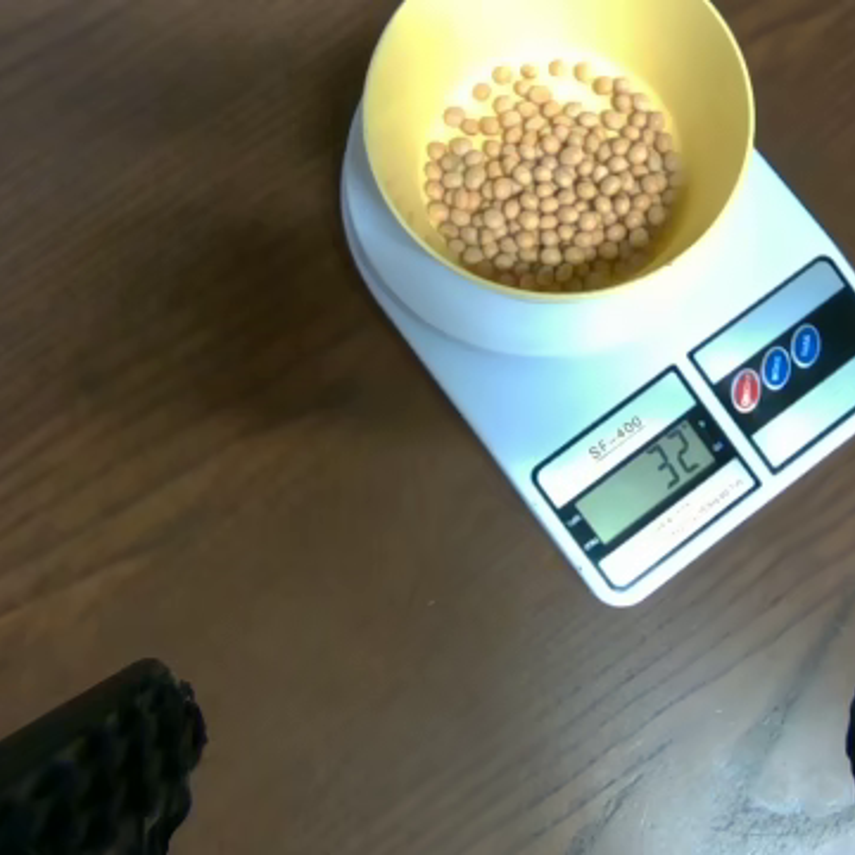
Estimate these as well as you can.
How far to go forward till I'm level with the white scale located at [649, 435]?
18.2 cm

How far is the pale yellow bowl located at [659, 43] from the end of the gripper fingers?
23.5 cm

To center the gripper on the white scale located at [649, 435], go left or right?
right

